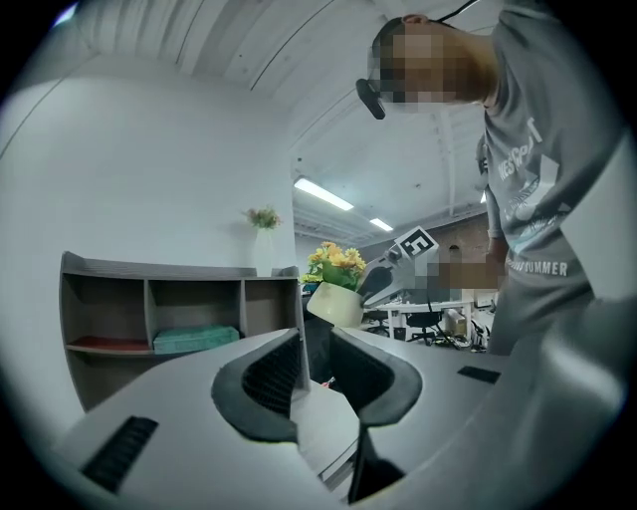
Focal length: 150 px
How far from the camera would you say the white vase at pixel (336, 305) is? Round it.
Approx. 28 centimeters

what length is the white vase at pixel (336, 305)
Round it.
Approx. 11 centimeters

